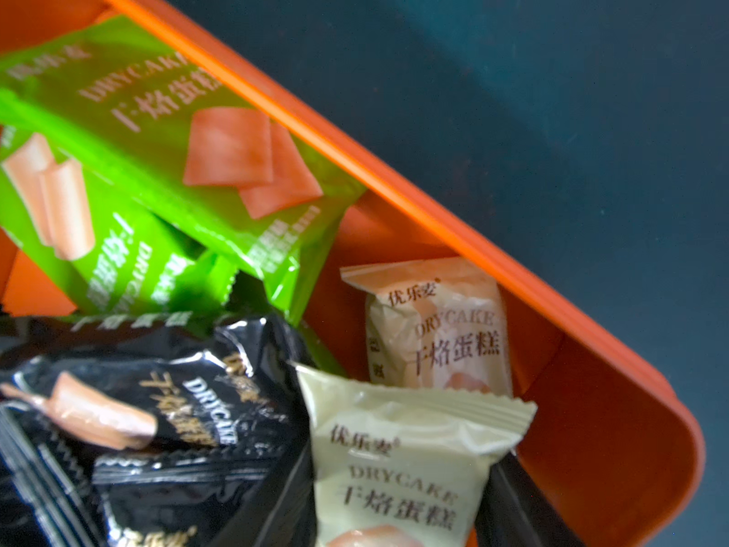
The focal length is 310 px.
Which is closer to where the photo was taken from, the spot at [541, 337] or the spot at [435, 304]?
spot at [435, 304]
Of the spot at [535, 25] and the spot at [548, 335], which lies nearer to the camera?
spot at [535, 25]
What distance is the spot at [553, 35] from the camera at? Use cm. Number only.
9.4
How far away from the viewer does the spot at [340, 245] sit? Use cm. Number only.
11.5
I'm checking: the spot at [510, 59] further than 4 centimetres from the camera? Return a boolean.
true
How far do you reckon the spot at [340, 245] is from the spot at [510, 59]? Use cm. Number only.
8.1
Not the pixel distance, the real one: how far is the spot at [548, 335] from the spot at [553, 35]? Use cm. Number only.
9.9
